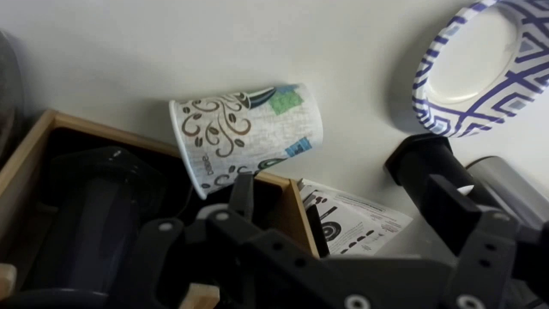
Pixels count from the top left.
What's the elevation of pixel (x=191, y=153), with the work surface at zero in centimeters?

approx. 7.7 centimetres

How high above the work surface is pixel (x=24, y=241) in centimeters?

approx. 6.0 centimetres

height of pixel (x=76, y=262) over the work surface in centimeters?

approx. 12.7 centimetres

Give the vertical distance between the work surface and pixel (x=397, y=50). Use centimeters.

approx. 0.0 centimetres

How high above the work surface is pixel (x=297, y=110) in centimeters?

approx. 5.2 centimetres

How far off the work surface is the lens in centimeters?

approx. 26.8 centimetres

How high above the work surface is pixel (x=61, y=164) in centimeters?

approx. 3.8 centimetres

